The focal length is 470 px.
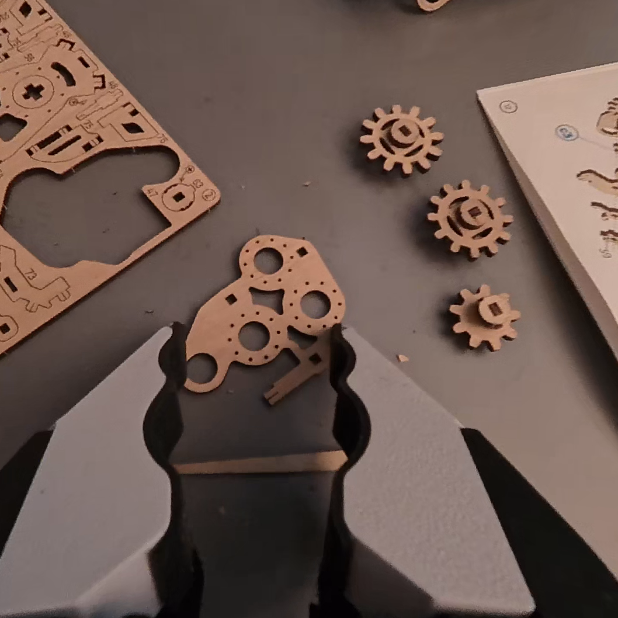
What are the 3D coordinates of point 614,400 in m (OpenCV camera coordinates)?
(0.098, 0.032, 0.162)

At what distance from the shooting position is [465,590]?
0.204ft

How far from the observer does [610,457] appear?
6.06 inches

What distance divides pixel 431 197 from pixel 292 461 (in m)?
0.10

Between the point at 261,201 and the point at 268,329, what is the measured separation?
0.05m

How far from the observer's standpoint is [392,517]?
72mm

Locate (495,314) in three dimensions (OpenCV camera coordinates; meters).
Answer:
(0.058, 0.004, 0.158)

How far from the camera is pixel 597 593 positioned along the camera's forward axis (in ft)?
0.21

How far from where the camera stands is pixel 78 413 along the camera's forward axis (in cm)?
9.1

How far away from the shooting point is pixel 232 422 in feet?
0.47

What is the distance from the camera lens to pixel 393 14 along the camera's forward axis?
8.55 inches

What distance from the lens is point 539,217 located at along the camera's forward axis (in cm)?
18.3

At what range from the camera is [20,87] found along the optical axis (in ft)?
0.59

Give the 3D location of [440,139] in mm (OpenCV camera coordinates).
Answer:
(45, -58, 184)
